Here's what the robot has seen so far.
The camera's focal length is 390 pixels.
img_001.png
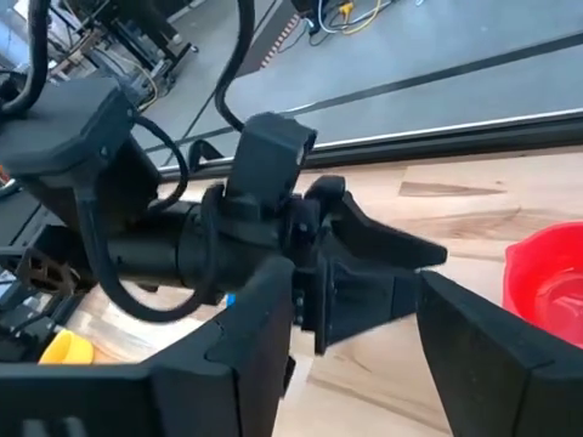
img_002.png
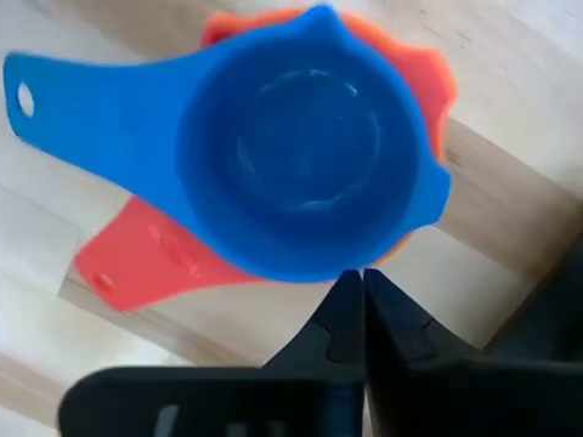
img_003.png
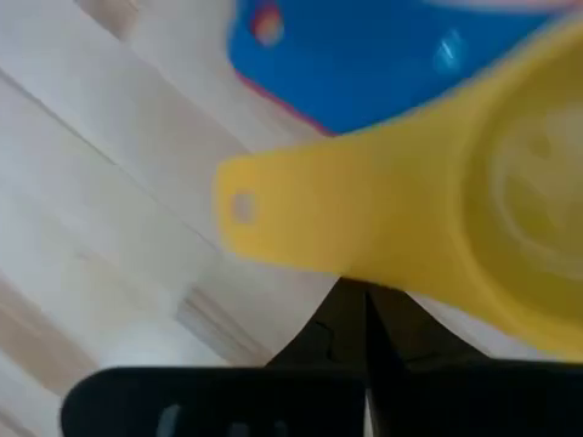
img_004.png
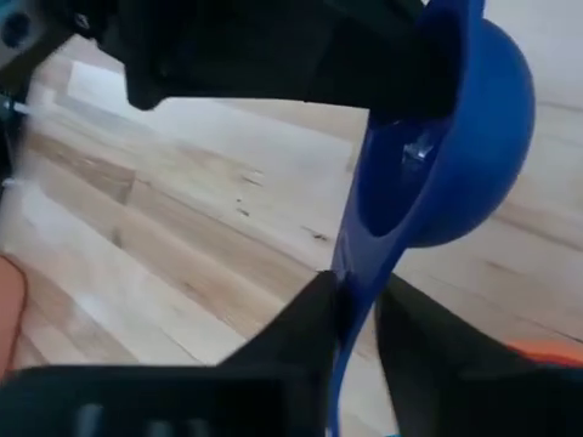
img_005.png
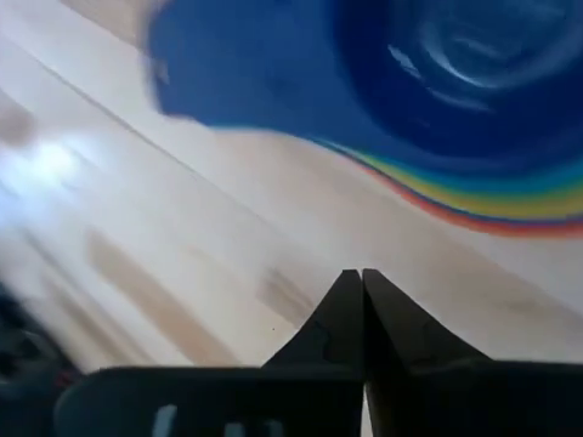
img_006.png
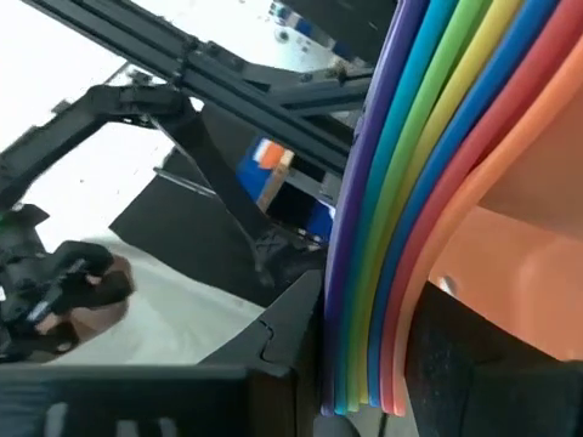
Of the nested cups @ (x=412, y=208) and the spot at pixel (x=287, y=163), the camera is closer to the nested cups @ (x=412, y=208).
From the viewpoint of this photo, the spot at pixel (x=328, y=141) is 12.4 inches away.
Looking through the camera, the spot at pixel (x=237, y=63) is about 11.8 inches away.
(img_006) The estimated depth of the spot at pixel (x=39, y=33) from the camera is 112.0 inches.
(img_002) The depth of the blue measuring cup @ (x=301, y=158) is 6.4 inches.
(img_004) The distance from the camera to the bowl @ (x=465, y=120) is 3.3 inches.
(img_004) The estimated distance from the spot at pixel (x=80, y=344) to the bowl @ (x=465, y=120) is 19.5 inches.
